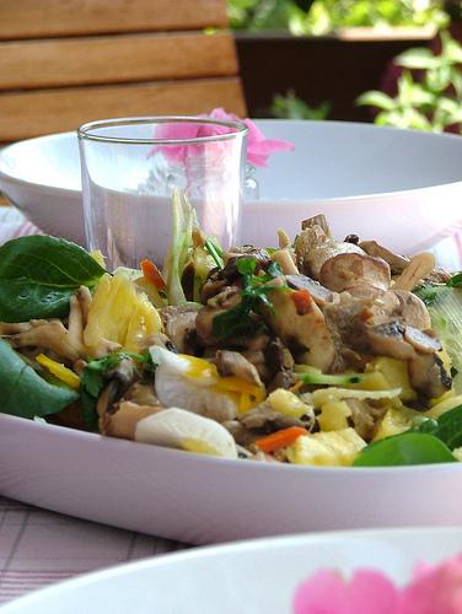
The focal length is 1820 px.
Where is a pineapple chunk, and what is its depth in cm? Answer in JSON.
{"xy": [119, 316], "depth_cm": 62.5}
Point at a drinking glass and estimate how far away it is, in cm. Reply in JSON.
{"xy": [152, 178], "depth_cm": 81.3}
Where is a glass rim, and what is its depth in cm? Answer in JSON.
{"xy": [160, 120], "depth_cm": 80.7}
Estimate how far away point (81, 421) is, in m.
0.598
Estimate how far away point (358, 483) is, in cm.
53.6
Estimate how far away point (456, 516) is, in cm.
54.5
